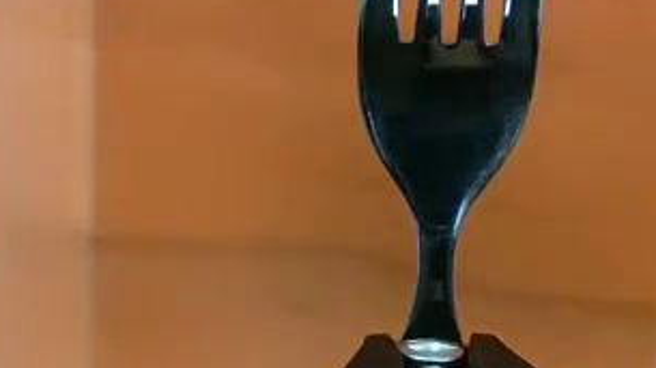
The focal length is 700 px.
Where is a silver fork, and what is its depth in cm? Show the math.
Position in the image: (448, 89)
Edges: (370, 133), (516, 142)
Span in pixels = √((516 - 370)² + (142 - 133)²) = 146 px
Physical span ≈ 2.2 cm
Distance from the camera = focal length × physical span / span in pixels = 700 × 2.2 / 146 = 10.5 cm
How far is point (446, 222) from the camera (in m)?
0.10
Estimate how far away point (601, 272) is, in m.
0.12
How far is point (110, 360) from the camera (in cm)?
13.8
